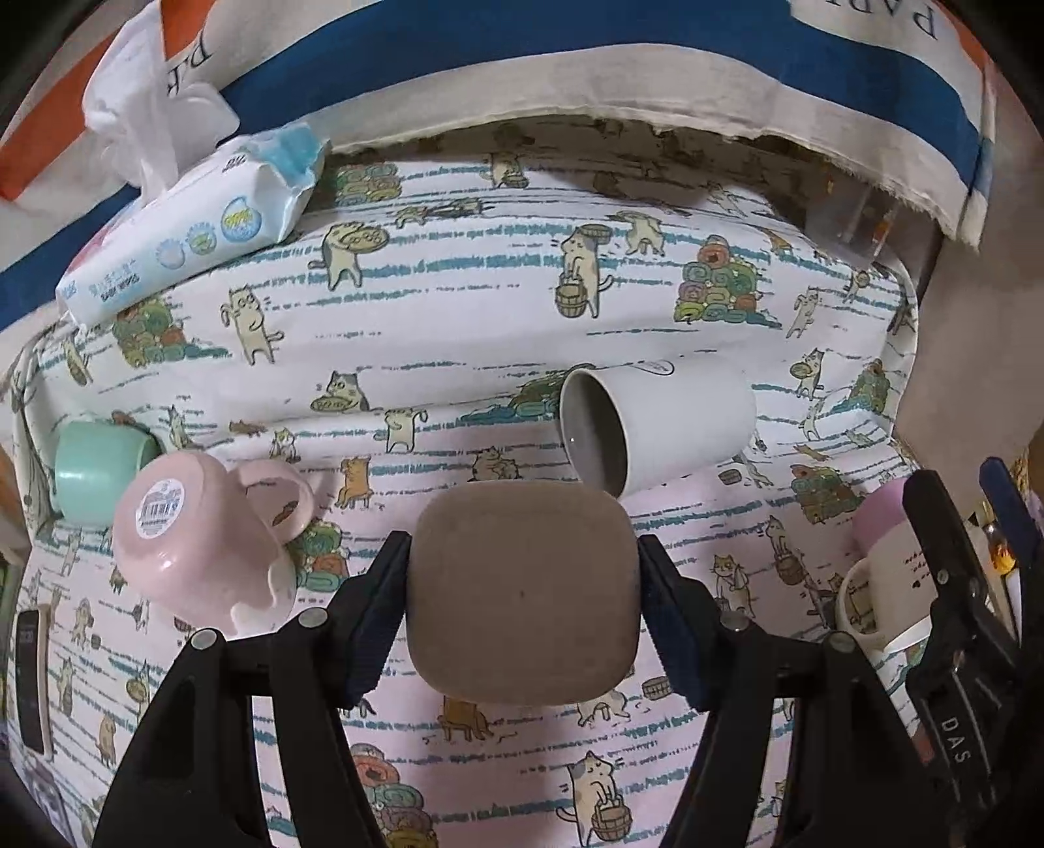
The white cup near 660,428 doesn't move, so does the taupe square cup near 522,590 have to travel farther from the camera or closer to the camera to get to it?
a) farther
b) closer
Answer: a
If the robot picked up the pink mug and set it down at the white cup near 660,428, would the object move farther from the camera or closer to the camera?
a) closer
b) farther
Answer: b
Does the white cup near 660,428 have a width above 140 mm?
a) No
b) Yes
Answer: a
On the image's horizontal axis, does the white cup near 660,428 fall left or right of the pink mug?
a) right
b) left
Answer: a
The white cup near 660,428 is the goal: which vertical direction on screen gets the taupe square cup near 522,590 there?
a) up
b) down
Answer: a
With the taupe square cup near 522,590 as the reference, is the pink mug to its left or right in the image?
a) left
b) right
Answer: a
